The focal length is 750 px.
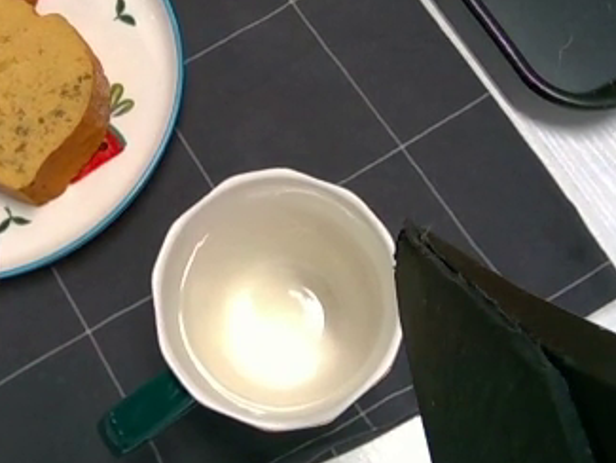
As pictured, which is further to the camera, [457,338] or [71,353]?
[71,353]

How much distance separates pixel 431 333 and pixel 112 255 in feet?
0.826

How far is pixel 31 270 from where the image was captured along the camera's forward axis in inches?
13.31

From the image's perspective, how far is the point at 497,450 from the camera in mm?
103

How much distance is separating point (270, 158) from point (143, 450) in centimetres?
14.8

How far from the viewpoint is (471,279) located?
0.117 metres

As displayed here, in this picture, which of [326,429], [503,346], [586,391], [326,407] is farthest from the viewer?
[326,429]

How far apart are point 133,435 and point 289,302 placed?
0.115 metres

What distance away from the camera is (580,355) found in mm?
89

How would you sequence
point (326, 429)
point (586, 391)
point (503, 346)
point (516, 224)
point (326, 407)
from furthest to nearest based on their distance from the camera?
point (516, 224)
point (326, 429)
point (326, 407)
point (503, 346)
point (586, 391)

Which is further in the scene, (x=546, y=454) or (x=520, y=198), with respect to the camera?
(x=520, y=198)

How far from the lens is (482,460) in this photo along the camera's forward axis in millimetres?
109

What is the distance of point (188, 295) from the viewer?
25.7 centimetres

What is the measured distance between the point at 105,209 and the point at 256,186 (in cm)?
12.4

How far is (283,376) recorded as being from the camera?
33.9cm

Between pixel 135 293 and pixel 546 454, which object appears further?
pixel 135 293

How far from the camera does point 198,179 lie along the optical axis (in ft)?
1.197

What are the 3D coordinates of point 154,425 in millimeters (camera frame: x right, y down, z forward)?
(-52, 65, 251)

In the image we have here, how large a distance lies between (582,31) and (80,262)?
278 millimetres

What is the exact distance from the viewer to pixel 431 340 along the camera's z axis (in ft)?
0.433

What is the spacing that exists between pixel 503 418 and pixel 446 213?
26.8 centimetres

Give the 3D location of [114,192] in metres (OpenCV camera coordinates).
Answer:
(-0.094, -0.019, 0.352)

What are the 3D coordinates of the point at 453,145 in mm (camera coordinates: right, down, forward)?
(71, -43, 371)
